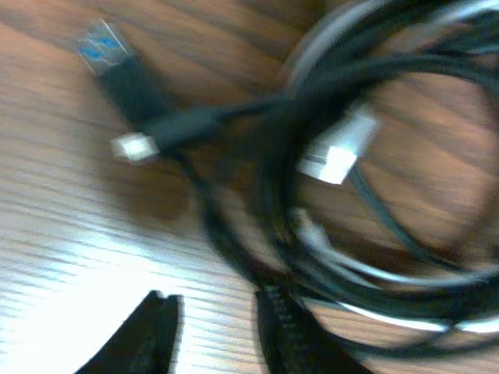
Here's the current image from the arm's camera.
I need to move sideways to line up with the blue tongue at (x=102, y=47), and the move is 33 millimetres left.
Counting only the direction the gripper points, the blue tongue at (x=102, y=47) is ahead of the jaw tips by 42 millimetres.
The alignment correction needed for the small white plug at (x=334, y=156) in the gripper frame is 41 millimetres right and 33 millimetres up.
In end-effector coordinates, the vertical delta from the gripper's pointing axis to the blue tongue at (x=102, y=47) is 66 millimetres up.
